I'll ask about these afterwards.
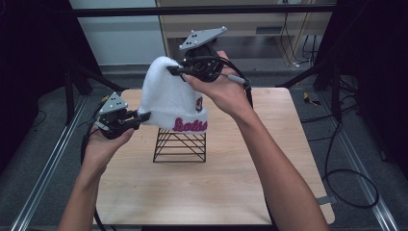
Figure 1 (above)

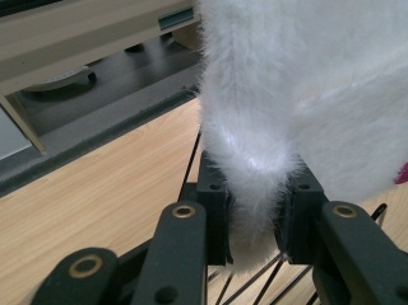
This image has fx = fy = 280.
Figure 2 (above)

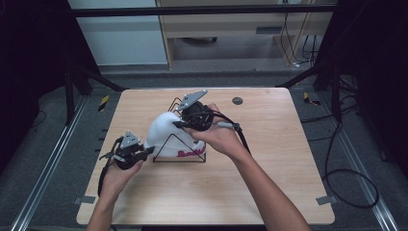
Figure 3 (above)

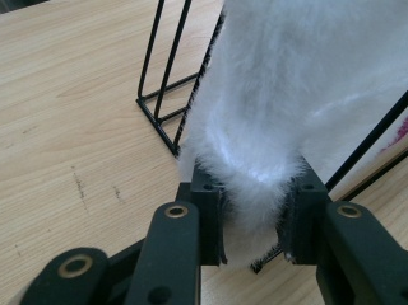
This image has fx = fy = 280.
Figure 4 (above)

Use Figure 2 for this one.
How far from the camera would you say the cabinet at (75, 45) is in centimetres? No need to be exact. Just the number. 126
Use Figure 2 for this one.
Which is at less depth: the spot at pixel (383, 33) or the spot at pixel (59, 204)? spot at pixel (383, 33)
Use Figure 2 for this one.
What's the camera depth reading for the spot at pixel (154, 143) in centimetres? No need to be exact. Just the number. 47
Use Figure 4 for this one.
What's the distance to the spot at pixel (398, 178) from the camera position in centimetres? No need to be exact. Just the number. 18
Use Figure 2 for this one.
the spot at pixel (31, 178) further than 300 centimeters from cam no
